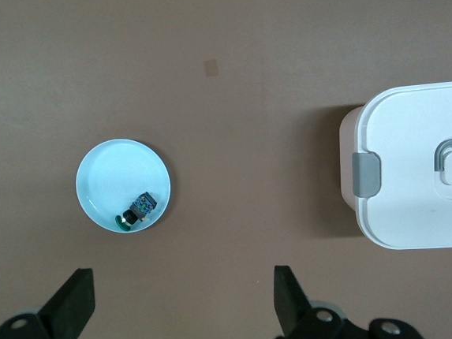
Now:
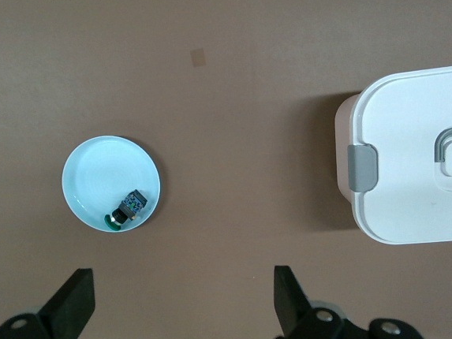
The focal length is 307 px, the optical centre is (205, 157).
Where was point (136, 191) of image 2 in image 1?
[146, 193]
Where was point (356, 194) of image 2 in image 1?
[359, 199]
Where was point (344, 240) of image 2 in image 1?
[346, 247]
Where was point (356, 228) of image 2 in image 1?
[358, 234]
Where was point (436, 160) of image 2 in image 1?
[436, 169]
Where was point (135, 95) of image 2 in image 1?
[149, 102]
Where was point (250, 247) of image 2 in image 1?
[255, 251]
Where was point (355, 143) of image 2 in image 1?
[359, 150]
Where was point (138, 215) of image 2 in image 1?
[148, 217]
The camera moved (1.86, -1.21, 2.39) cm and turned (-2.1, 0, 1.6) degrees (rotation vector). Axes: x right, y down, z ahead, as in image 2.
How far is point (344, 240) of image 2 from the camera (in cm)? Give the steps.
Same point in image 1: (346, 247)
Lens distortion: small
Corrected for the turn = (346, 247) rotated by (2.1, 0, -1.6) degrees = (347, 231)
Disparity in y = 231 - 240 = -9 px, too small to triangulate
Estimated depth ≈ 58.5 cm
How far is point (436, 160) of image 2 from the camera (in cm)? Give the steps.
Same point in image 1: (436, 169)
Lens distortion: small
Corrected for the turn = (436, 169) rotated by (2.1, 0, -1.6) degrees = (436, 151)
Disparity in y = 151 - 160 = -9 px, too small to triangulate
Estimated depth ≈ 40.1 cm
